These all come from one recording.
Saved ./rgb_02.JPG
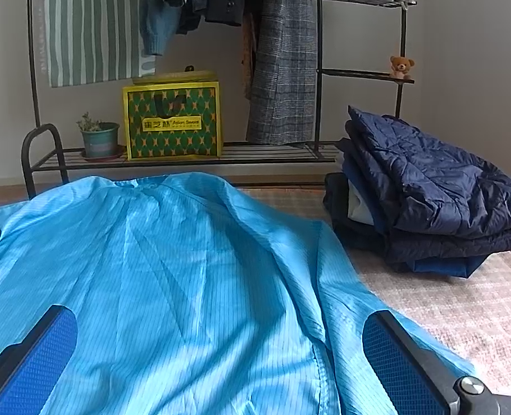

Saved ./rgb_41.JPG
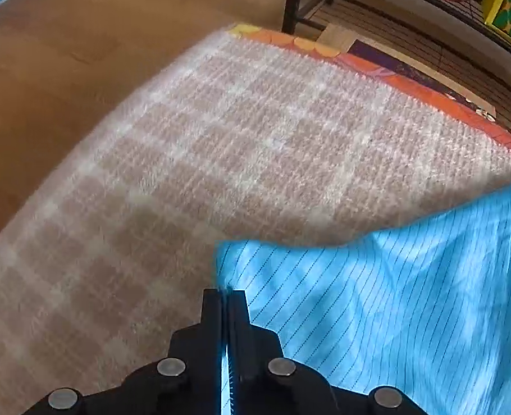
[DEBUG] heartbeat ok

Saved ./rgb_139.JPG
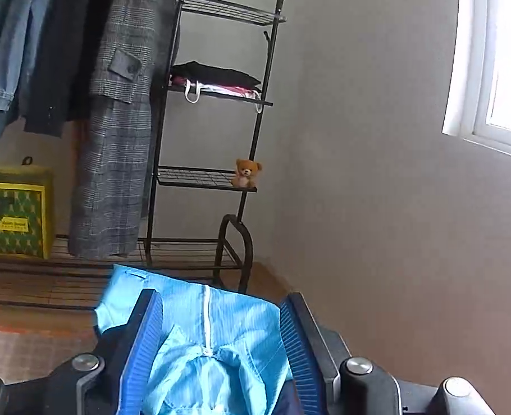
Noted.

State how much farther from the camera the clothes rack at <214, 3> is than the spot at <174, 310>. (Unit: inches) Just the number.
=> 15.6
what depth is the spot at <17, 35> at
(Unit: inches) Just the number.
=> 24.7
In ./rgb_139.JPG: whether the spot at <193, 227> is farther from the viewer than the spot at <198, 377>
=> Yes.
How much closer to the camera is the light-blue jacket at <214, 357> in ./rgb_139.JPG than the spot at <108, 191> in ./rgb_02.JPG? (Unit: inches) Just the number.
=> 7.7
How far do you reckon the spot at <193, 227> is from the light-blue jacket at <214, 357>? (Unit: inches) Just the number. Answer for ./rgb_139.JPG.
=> 43.0
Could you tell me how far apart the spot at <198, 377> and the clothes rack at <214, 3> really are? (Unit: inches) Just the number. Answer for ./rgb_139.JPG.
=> 40.5
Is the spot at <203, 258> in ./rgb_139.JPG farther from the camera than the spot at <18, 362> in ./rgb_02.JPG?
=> Yes.
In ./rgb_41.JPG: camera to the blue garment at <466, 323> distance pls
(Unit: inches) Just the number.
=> 6.4
